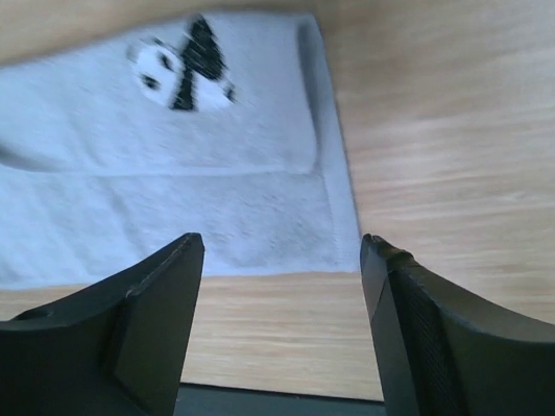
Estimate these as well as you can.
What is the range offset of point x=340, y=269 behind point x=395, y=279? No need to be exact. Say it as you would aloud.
Sixteen centimetres.
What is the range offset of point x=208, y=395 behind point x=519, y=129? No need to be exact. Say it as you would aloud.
Twenty centimetres.
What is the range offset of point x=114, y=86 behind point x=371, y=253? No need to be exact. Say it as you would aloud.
Eleven centimetres.
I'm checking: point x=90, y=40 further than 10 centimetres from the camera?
Yes.
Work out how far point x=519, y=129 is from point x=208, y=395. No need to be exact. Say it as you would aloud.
Thirty-five centimetres.
